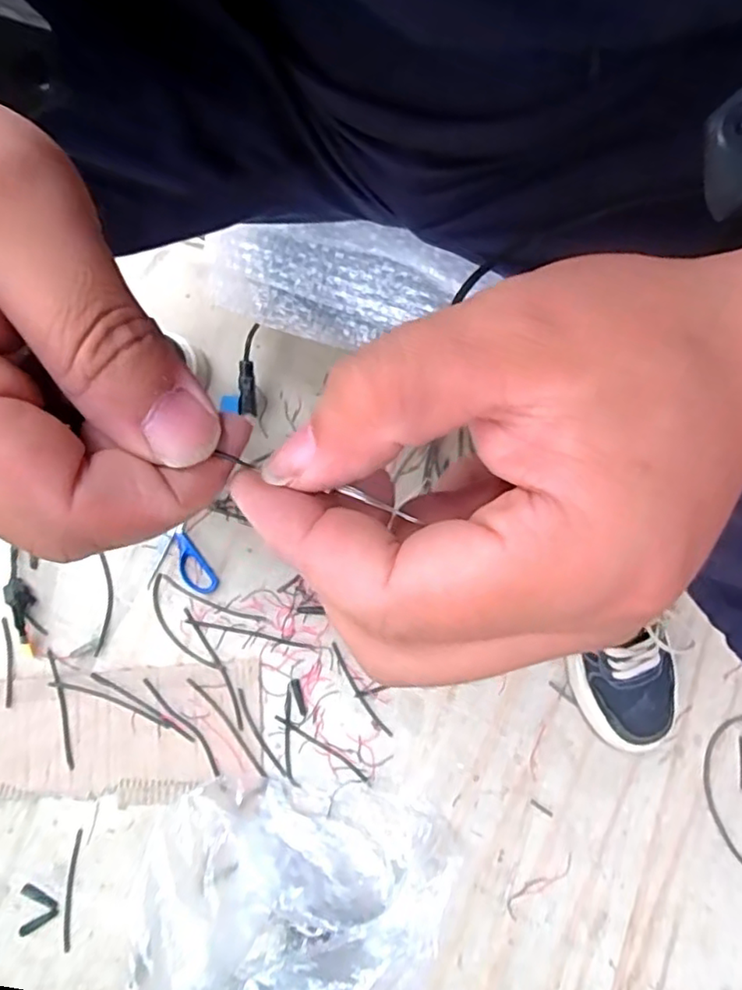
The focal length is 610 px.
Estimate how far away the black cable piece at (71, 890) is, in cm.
63.0
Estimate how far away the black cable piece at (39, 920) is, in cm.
62.2
